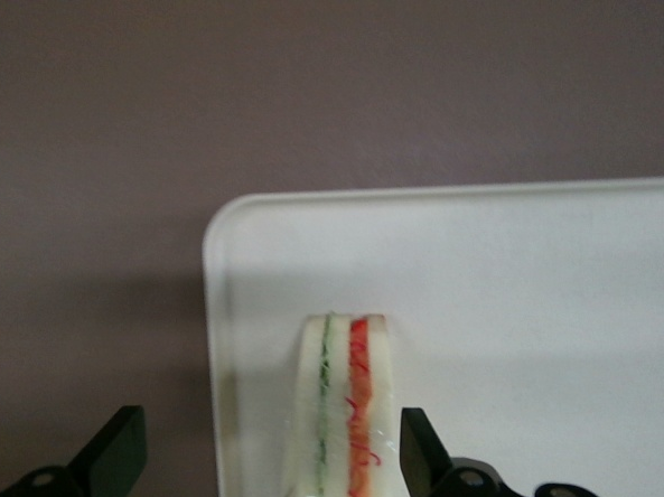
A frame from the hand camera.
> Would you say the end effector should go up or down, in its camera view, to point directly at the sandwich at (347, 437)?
down
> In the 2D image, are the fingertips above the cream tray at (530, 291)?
no
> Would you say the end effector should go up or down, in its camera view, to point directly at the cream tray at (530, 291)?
up
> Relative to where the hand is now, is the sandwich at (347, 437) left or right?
right
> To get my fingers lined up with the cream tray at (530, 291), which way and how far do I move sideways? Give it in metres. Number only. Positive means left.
-0.148
